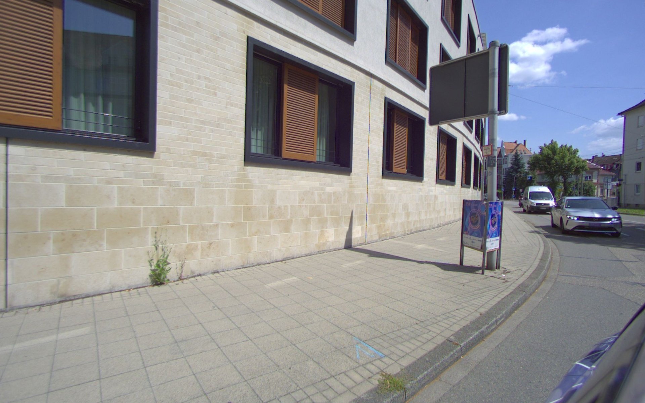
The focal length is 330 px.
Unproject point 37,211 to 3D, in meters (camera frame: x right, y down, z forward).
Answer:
(-3.17, 0.15, 3.77)

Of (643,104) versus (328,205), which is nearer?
(328,205)

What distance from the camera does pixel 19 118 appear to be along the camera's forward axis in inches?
149

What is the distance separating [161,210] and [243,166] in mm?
1510

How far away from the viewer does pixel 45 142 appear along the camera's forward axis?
3810mm

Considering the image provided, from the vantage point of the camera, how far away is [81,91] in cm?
451

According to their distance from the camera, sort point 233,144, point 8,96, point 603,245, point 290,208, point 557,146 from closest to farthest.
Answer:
point 8,96
point 233,144
point 290,208
point 603,245
point 557,146

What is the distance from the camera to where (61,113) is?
4085mm

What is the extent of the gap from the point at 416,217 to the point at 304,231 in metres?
5.52

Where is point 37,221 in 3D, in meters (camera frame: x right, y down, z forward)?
(-3.18, 0.26, 3.78)

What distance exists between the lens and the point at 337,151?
316 inches

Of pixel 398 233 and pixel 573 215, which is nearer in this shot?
pixel 398 233

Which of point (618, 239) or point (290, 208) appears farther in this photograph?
point (618, 239)

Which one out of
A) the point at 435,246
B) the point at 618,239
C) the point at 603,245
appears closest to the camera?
the point at 435,246

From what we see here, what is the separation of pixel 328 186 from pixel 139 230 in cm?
392

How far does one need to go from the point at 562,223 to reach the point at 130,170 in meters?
15.8

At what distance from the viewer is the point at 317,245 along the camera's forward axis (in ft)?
23.3

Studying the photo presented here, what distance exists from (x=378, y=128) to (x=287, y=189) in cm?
360

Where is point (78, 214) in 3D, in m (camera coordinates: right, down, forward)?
(-2.91, 0.20, 4.04)

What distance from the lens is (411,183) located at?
1060 centimetres

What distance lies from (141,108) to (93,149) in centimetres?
95

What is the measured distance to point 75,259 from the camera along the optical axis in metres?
4.02

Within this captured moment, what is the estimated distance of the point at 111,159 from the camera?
14.1 feet
